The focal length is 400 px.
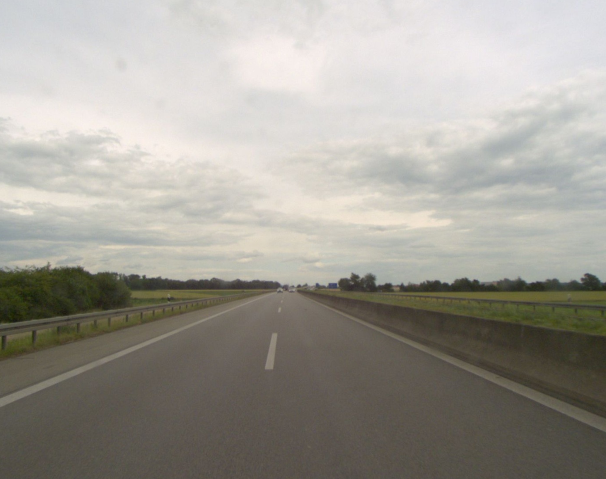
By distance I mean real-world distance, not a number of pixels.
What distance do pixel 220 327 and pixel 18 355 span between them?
8034 millimetres

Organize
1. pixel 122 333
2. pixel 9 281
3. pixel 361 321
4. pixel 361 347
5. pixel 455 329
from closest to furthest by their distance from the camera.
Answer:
pixel 455 329 < pixel 361 347 < pixel 122 333 < pixel 361 321 < pixel 9 281

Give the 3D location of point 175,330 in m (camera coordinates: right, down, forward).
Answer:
(-5.20, 3.66, 15.66)

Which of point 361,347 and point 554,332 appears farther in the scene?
point 361,347

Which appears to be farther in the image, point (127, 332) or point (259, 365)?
point (127, 332)

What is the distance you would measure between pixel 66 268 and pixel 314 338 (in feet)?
195

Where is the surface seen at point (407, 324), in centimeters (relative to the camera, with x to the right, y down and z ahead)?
(320, 266, 1251)

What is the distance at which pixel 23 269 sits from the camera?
137ft

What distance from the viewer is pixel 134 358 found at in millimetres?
9283

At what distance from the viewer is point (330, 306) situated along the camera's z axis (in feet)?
104

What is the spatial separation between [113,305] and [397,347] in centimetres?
5855

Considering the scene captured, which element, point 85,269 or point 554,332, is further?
point 85,269

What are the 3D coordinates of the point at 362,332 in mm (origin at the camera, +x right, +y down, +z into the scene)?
(2023, 3257, 13822)

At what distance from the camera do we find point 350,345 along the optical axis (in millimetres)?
10913

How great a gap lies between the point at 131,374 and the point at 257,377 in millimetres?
2581

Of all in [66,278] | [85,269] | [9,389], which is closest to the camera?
[9,389]

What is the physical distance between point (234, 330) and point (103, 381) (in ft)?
27.1

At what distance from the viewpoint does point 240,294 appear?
203 feet

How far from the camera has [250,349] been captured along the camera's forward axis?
34.3 ft

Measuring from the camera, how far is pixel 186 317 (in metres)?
22.6

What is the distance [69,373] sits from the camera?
299 inches

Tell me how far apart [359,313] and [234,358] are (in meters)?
11.9

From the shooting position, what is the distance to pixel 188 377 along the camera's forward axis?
7.23 metres
